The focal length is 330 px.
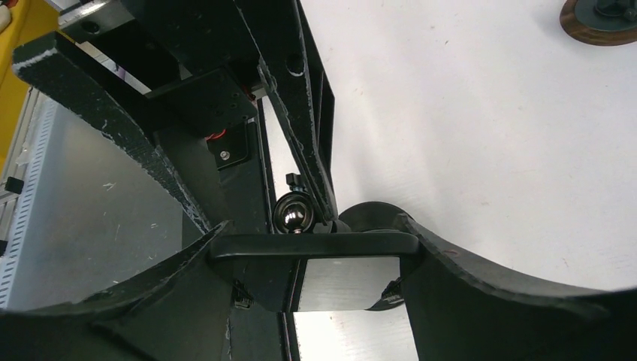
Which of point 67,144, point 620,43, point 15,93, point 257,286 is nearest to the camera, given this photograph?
point 257,286

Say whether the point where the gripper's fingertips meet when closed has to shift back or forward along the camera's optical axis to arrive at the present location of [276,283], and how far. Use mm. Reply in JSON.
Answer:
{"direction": "back", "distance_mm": 26}

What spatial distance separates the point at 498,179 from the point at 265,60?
0.302m

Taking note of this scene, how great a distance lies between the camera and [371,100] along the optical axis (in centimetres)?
43.4

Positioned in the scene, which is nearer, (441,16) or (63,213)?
(441,16)

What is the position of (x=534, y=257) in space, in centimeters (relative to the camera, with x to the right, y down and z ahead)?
(20.3, 7.0, 30.3)

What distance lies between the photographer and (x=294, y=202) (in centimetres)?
18.2

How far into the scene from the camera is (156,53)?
0.157m

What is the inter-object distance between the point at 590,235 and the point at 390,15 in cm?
38.2

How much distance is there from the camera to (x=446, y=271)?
0.285 feet

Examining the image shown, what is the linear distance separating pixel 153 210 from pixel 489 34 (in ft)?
1.737

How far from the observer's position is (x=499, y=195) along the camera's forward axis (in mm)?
335

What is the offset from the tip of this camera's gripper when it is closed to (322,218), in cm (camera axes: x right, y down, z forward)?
(0.3, 0.2, 2.9)

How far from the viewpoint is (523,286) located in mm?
69

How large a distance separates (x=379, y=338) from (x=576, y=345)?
0.298 metres

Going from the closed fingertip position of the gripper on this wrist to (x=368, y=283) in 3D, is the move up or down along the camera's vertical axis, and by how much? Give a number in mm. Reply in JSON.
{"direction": "down", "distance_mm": 22}

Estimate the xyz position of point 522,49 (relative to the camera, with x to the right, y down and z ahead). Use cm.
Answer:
(24.9, -16.4, 39.3)

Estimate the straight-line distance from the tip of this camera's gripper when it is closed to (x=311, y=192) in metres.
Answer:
0.021

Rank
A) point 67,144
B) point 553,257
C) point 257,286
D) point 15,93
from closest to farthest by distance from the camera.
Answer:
point 257,286 < point 553,257 < point 67,144 < point 15,93

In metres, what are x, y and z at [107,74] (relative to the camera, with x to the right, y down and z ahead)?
(-0.089, -0.045, 0.134)

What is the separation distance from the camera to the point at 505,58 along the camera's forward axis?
39.6 cm

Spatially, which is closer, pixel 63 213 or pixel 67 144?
pixel 63 213

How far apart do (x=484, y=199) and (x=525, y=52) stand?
7.87 inches

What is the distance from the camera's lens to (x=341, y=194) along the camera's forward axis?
1.288 feet

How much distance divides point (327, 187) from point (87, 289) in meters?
0.477

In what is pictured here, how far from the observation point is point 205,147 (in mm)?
193

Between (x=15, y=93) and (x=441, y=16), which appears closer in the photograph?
(x=441, y=16)
